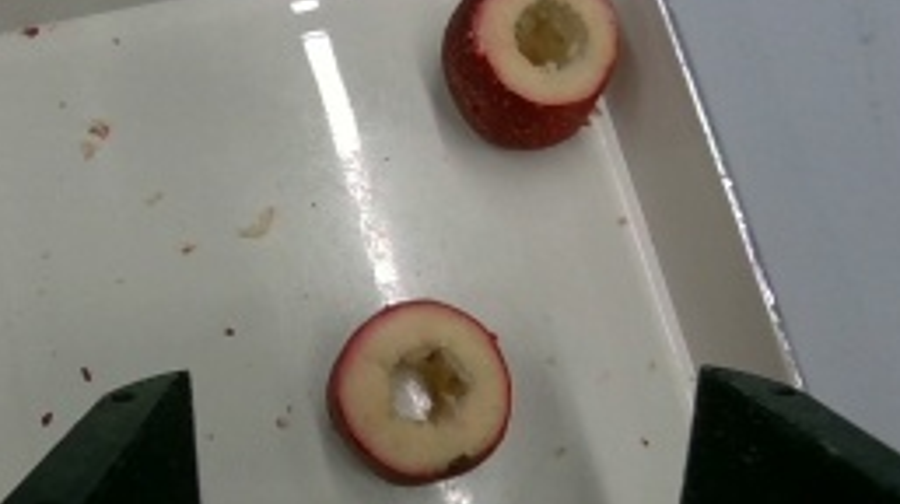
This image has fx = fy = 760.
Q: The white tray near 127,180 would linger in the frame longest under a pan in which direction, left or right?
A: Left
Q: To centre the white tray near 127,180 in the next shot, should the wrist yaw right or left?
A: Left
